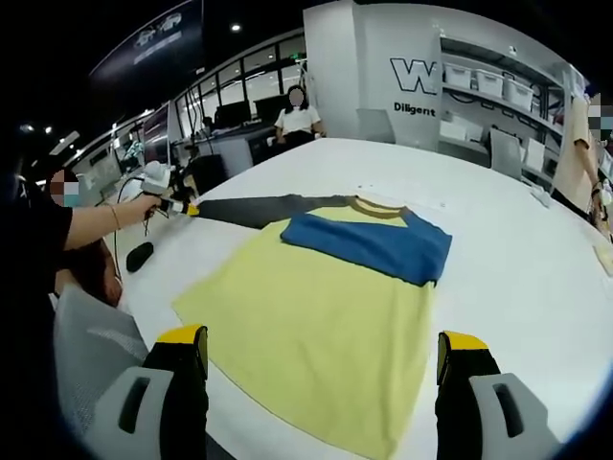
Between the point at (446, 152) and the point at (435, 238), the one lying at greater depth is the point at (446, 152).
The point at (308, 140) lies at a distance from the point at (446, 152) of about 147.7 cm.
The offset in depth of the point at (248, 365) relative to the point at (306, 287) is -8.9 cm.
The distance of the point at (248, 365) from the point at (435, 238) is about 36.4 cm.
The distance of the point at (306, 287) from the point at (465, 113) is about 270.2 cm.
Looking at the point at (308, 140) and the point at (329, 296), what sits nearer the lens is the point at (329, 296).
